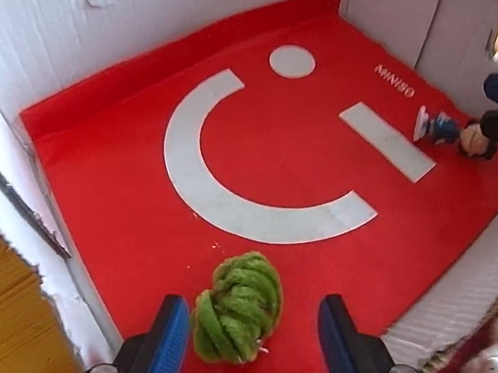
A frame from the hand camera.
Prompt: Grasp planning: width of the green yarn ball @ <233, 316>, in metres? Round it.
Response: 0.03 m.

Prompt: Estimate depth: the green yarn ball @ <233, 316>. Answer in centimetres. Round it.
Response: 13 cm.

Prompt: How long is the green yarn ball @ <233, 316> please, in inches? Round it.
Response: 2 in.

